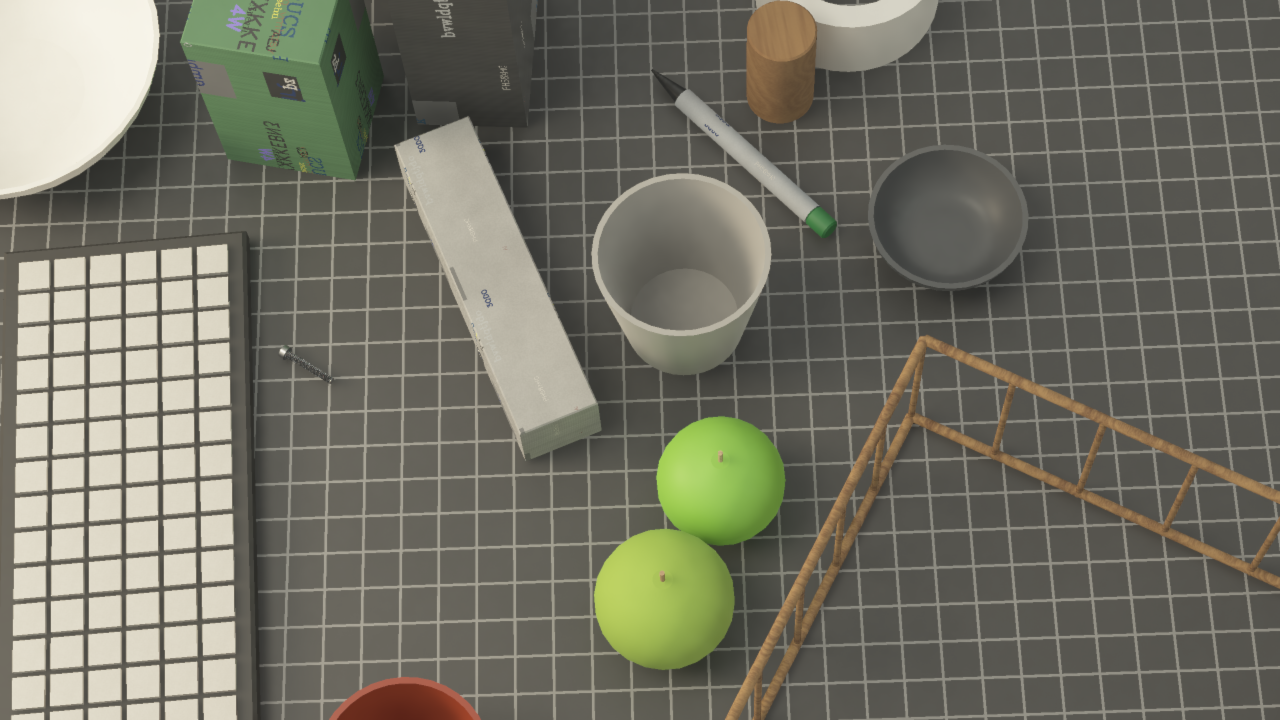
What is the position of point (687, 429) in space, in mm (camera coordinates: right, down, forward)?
(24, 35, 1247)

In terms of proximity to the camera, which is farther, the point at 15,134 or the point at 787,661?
the point at 15,134

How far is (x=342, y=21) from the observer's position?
1273 mm

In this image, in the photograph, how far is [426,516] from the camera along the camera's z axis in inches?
50.58

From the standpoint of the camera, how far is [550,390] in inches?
49.89

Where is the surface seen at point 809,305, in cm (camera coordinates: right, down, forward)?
(9.0, -2.9, 132.3)

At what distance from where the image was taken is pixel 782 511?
50.35 inches

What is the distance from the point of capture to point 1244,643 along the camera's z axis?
1.243 metres

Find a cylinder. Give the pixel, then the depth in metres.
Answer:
(781, 61), 1.301 metres

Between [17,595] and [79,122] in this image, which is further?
[79,122]

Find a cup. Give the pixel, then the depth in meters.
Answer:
(682, 269), 1.329 meters

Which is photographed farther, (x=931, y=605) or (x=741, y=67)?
(x=741, y=67)

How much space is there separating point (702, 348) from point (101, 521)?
31.8 centimetres

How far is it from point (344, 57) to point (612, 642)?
332 mm

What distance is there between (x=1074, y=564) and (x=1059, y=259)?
17.0 cm

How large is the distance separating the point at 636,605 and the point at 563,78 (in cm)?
33.0

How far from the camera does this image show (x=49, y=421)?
1.298m

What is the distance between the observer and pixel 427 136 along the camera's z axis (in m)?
1.326

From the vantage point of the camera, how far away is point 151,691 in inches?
48.68
